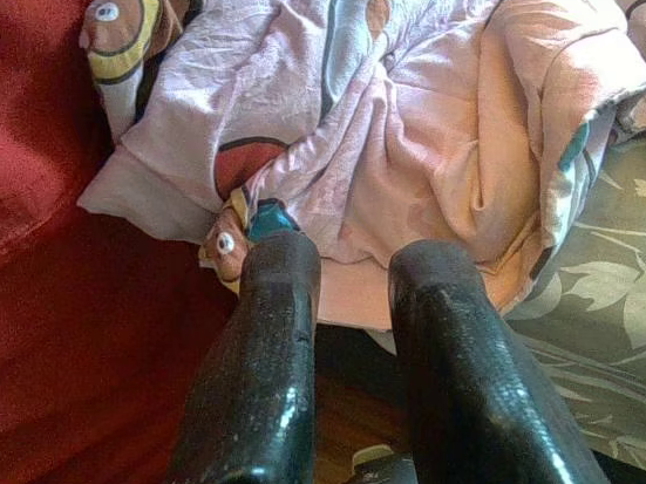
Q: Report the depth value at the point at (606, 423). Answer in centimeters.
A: 41.6 cm
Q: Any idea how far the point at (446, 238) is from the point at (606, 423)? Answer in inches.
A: 10.4 in
